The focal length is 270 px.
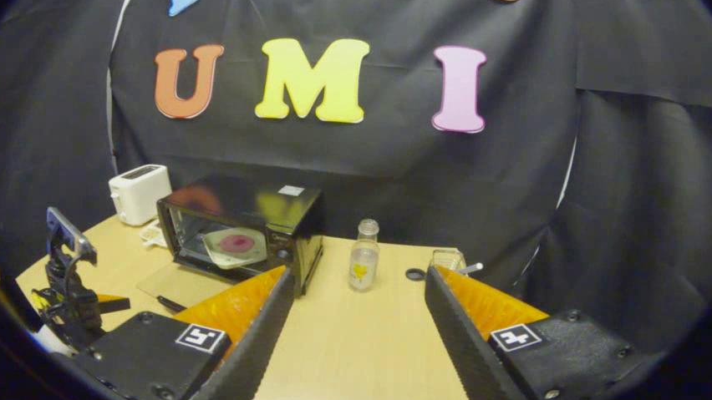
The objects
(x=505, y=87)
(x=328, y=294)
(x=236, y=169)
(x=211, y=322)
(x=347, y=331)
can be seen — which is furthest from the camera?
(x=236, y=169)

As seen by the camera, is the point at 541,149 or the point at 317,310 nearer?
the point at 317,310

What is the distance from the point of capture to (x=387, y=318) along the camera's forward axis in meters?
0.496

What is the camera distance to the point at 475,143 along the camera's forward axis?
29.91 inches

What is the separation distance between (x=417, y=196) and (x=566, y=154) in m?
0.582

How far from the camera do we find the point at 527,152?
0.744 metres

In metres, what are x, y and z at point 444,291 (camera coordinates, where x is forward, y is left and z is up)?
(0.123, -0.044, -0.053)

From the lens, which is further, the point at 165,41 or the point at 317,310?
the point at 165,41

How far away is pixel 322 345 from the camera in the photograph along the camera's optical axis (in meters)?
0.418

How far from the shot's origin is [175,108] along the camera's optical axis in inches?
30.32

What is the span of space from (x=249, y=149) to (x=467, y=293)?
0.856 meters

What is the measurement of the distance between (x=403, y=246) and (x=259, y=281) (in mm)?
666

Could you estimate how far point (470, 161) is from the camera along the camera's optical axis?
781 mm

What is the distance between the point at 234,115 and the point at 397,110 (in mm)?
533

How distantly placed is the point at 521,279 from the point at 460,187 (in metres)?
0.558

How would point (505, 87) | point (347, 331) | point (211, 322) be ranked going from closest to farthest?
point (211, 322), point (347, 331), point (505, 87)

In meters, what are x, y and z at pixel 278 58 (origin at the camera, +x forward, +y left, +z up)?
(0.718, 0.250, 0.503)

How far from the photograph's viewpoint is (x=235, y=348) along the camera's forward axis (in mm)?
75

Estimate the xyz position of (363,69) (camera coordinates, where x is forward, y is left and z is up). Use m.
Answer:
(0.720, -0.025, 0.443)

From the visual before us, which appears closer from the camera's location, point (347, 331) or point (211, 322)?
point (211, 322)

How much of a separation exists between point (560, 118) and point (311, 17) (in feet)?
3.046

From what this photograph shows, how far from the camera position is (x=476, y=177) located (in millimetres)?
797

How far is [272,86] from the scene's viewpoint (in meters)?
0.750
